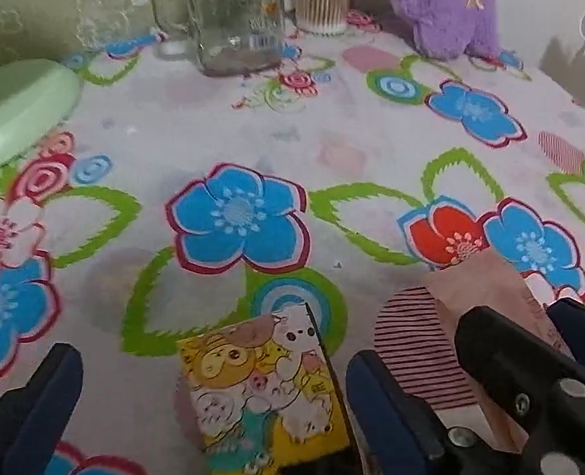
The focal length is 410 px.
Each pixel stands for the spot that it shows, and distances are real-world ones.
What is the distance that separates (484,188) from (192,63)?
256 mm

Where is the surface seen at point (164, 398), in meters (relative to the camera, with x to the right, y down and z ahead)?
(-0.049, 0.065, 0.148)

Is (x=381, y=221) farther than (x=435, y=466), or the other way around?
(x=381, y=221)

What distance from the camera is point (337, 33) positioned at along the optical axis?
38.0cm

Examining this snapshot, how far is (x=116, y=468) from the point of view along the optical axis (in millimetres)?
127

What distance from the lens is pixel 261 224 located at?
0.209 metres

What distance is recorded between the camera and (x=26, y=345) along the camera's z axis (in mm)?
155

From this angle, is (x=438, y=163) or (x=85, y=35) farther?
(x=85, y=35)

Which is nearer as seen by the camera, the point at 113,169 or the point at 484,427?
the point at 484,427

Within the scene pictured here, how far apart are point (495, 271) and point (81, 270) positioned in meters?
0.185

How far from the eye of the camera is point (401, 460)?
3.16 inches

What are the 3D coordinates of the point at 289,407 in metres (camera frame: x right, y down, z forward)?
(0.001, 0.055, 0.125)

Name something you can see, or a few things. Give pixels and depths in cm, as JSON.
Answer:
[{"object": "cartoon-print packet", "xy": [270, 415], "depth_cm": 12.4}]

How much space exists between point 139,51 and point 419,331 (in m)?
0.351

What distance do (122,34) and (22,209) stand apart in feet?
0.841

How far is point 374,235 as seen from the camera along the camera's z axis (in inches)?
8.20

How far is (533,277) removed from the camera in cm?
19.6

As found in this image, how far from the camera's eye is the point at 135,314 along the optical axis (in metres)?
0.171
